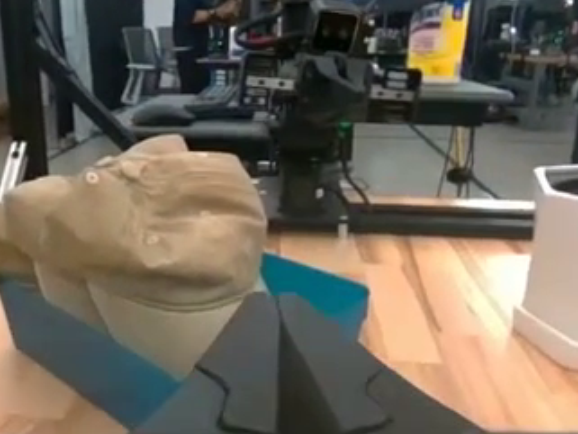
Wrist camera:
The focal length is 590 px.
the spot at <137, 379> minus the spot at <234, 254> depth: -6.1cm
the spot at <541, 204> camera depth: 48.0cm
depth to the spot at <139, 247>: 35.5cm
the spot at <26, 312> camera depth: 42.3cm
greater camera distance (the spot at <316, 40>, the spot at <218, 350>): The spot at <316, 40>
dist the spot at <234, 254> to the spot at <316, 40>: 29.0cm
